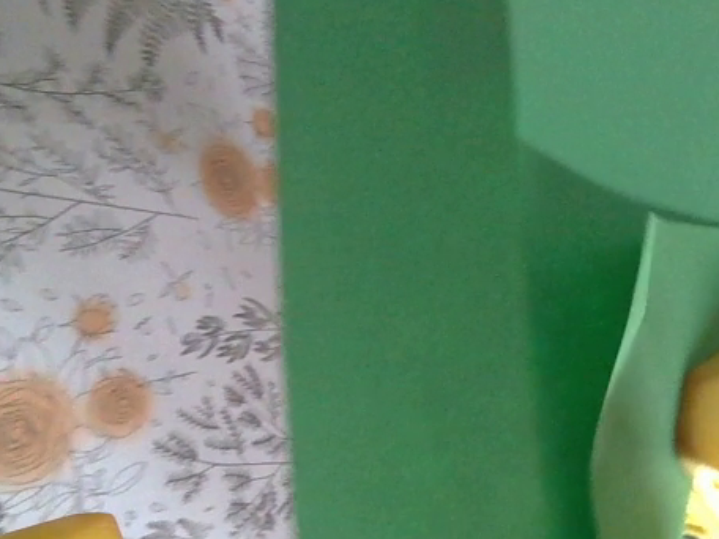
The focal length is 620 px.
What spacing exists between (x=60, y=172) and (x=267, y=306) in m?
0.130

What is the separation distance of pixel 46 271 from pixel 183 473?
10.8 centimetres

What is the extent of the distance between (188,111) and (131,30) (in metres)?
0.045

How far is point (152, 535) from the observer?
0.877 feet

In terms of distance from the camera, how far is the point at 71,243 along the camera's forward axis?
270mm

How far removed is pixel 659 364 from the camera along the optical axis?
3.63 inches

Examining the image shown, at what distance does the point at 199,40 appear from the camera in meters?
0.362

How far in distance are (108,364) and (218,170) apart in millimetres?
129

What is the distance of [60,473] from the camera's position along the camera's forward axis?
243 mm

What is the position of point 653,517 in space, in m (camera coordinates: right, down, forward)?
(0.046, 0.039, 0.091)

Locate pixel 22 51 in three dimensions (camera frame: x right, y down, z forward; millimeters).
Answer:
(-139, -90, 272)

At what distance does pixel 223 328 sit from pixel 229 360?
0.67 inches

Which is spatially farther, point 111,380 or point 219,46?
point 219,46

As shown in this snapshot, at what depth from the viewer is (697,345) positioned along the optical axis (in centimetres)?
10.3

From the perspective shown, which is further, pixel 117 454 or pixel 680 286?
pixel 117 454

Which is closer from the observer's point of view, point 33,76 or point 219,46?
point 33,76

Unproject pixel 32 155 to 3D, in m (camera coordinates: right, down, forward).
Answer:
(-0.133, -0.046, 0.265)

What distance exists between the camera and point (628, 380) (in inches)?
3.33

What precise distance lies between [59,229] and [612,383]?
0.806ft

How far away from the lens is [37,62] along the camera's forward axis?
0.906 ft

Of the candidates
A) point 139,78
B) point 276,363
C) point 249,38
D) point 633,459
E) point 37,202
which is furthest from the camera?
point 249,38

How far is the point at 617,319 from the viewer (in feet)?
0.283

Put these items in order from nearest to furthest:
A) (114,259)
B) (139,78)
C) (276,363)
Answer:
(114,259) → (139,78) → (276,363)
